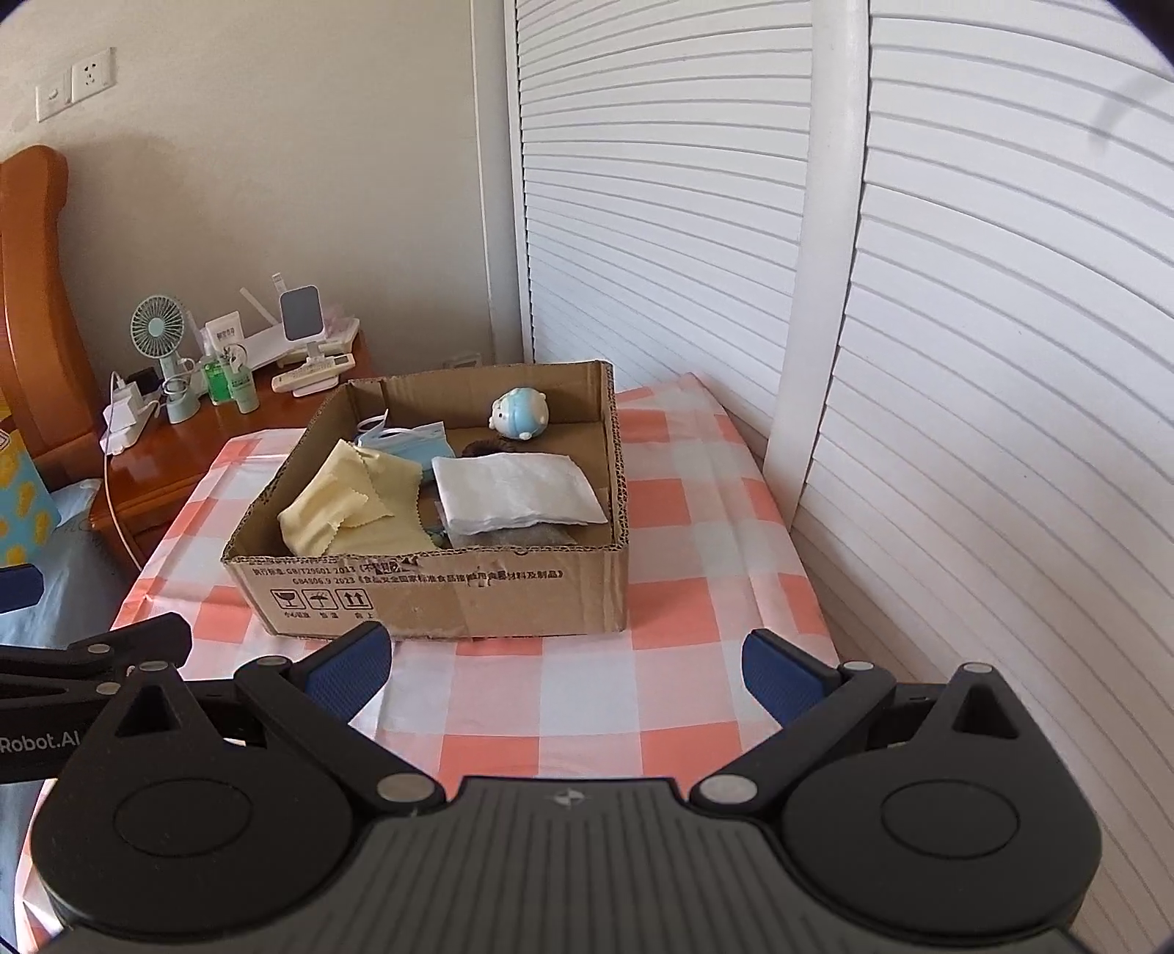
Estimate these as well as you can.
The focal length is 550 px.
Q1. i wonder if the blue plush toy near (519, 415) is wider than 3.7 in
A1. No

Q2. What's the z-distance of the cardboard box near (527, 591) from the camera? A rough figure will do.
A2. It's roughly 12 in from the lens.

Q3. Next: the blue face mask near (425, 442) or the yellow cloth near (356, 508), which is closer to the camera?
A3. The yellow cloth is closer to the camera.

